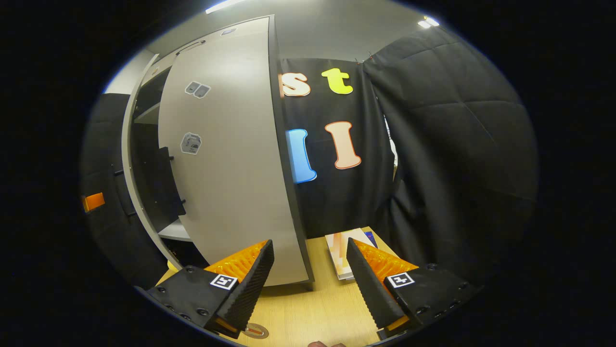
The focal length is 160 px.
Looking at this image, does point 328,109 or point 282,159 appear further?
point 328,109

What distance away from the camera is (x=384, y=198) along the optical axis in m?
0.94

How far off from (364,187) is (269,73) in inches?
34.63

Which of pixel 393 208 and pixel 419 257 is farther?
pixel 393 208

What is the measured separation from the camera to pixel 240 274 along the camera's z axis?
0.07 metres

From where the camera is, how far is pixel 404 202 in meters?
0.79

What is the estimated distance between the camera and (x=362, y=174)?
3.075 ft

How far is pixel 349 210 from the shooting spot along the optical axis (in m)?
0.96

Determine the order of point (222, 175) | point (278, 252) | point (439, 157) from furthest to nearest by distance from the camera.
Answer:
point (439, 157), point (278, 252), point (222, 175)

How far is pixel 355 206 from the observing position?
951 mm

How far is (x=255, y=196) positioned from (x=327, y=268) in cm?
47.4

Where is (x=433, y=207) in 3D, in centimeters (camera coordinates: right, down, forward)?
(64.3, 17.7, 58.6)

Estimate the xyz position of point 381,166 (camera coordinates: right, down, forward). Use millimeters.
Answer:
(471, -74, 907)

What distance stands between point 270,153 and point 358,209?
2.770ft

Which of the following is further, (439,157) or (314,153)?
(314,153)

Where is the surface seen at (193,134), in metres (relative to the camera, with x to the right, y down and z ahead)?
(-0.208, -0.086, 0.208)

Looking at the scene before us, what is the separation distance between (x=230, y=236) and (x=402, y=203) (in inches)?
35.89

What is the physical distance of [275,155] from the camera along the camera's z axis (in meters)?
0.27

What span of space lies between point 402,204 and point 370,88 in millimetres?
933

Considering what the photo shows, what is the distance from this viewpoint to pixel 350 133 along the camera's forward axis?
91.1 cm

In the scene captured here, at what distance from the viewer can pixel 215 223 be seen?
26.1 centimetres

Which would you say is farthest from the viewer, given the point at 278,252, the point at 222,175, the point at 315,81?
the point at 315,81

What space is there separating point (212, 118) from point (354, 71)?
3.932ft
